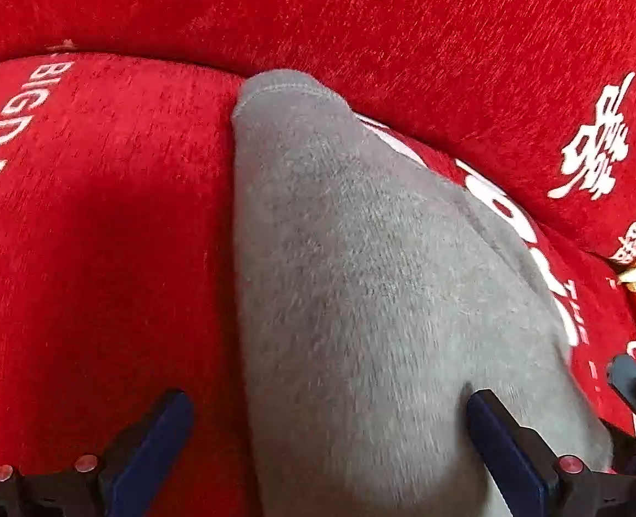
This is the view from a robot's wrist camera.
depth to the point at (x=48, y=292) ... 10.5 centimetres
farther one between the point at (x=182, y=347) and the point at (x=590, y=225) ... the point at (x=590, y=225)
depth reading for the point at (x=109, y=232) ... 12.9 centimetres
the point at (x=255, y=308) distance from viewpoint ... 11.5 centimetres
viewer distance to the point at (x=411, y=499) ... 7.2 centimetres
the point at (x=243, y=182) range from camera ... 14.7 centimetres
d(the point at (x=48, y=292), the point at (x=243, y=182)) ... 9.8 centimetres
